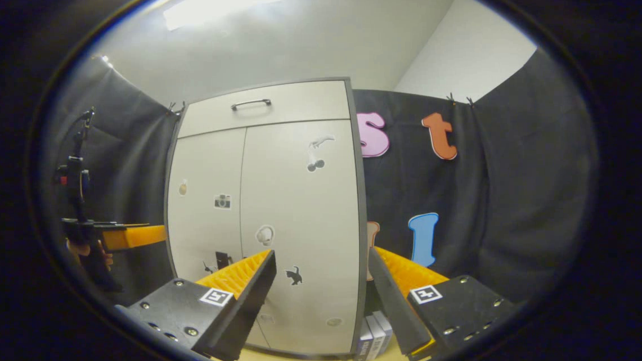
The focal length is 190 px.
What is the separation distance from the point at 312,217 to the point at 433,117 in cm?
83.4

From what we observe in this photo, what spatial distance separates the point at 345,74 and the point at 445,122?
6.357 ft

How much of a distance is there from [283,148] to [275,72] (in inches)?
86.69

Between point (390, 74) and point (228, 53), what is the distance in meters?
2.196

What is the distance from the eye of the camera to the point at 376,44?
148.3cm

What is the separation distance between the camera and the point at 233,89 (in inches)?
18.14

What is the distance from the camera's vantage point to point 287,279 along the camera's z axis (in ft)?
1.066

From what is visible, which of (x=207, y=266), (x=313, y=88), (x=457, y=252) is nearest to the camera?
(x=207, y=266)

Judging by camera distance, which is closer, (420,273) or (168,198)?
(420,273)

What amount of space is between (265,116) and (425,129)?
70.5cm

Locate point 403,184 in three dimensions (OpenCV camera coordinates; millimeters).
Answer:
(329, 18, 668)

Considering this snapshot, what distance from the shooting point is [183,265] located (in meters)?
0.345

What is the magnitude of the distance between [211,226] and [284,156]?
0.259m

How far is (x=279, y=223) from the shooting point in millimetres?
350

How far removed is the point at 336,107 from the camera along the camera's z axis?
0.421 m

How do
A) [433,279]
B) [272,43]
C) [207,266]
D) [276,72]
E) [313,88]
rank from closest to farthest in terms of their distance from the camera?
[433,279] → [207,266] → [313,88] → [272,43] → [276,72]

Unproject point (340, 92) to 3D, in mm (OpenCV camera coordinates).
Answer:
(54, -272, 436)

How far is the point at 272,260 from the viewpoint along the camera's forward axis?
0.135m

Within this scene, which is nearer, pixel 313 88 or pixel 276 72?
pixel 313 88

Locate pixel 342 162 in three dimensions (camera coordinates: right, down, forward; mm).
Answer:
(45, -44, 375)

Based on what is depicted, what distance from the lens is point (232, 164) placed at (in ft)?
1.265

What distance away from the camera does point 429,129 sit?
714mm

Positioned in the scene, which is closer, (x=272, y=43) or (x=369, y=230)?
(x=369, y=230)
